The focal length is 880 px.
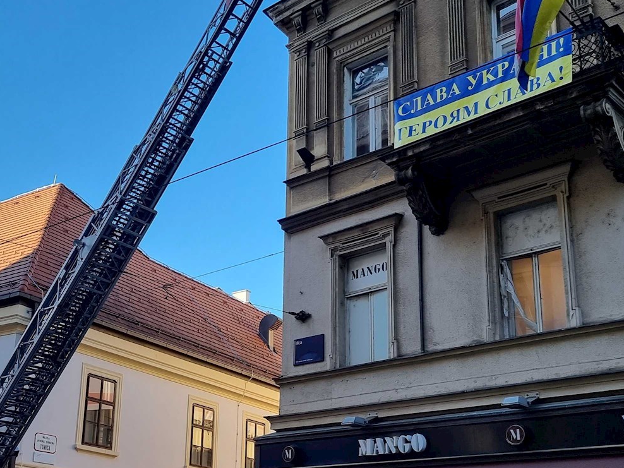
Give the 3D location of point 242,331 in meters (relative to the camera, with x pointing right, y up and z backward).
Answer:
(-2.60, -3.64, -32.62)

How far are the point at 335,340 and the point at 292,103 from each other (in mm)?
5129

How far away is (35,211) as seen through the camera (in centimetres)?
2738

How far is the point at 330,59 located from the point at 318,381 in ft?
20.6

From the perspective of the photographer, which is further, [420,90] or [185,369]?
[185,369]

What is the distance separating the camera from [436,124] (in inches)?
538

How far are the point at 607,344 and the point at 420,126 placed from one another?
4.23 meters

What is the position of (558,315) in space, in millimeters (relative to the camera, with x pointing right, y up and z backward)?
(3477, -1183, -12956)

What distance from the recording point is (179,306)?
29734 mm

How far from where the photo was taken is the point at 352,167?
1608cm

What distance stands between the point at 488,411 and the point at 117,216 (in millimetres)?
8132

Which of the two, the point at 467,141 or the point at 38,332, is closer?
the point at 467,141

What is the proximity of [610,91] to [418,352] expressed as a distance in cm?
463

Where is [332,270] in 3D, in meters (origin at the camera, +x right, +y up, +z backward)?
(0.35, -0.66, -15.69)

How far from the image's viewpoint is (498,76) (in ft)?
43.1

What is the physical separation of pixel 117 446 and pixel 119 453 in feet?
0.74

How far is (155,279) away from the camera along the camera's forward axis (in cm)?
3031

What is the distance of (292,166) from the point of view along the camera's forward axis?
17.2 m

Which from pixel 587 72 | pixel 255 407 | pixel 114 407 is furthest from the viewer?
pixel 255 407

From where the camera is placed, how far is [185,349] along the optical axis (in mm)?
26808

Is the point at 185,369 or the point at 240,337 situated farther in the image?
the point at 240,337

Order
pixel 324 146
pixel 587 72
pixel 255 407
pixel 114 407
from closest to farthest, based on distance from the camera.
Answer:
pixel 587 72 → pixel 324 146 → pixel 114 407 → pixel 255 407

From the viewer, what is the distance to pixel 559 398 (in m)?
12.2
